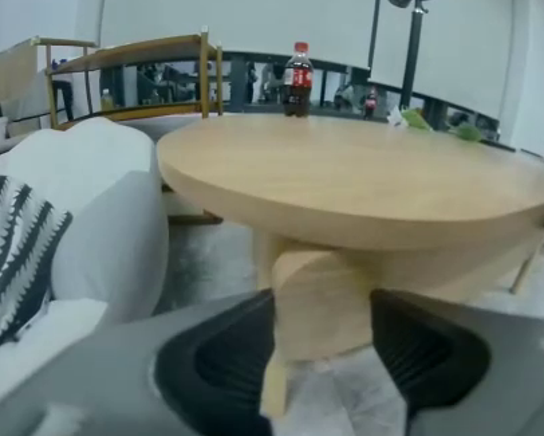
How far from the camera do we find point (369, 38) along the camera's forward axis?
863 mm

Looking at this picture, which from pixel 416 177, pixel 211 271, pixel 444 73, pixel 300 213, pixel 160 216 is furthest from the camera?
pixel 444 73

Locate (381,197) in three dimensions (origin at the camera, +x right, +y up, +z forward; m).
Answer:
(0.044, 0.008, 0.074)

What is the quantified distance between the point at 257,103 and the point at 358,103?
2.387ft

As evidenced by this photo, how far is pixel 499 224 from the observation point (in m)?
0.059

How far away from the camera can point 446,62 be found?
892mm

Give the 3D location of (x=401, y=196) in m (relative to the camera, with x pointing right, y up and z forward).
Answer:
(0.055, 0.008, 0.075)

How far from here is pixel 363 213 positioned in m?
0.065

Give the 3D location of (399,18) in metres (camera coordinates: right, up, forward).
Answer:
(0.772, 1.310, 0.758)

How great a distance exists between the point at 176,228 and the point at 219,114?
501 millimetres

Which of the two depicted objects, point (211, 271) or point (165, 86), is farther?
point (165, 86)

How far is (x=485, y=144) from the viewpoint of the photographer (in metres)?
0.376

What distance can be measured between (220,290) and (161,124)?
970 millimetres

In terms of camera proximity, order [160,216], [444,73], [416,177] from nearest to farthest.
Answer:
1. [416,177]
2. [160,216]
3. [444,73]

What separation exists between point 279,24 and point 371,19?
0.598 meters

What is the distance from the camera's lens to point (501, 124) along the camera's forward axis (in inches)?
42.74

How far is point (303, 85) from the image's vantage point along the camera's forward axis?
13.82 inches

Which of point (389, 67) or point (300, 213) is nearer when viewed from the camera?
point (300, 213)

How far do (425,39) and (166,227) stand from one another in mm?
1829

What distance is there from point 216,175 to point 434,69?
1.821m

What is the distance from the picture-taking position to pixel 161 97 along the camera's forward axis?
1294 millimetres

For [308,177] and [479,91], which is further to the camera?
[479,91]

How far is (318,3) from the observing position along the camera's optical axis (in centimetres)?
76.3
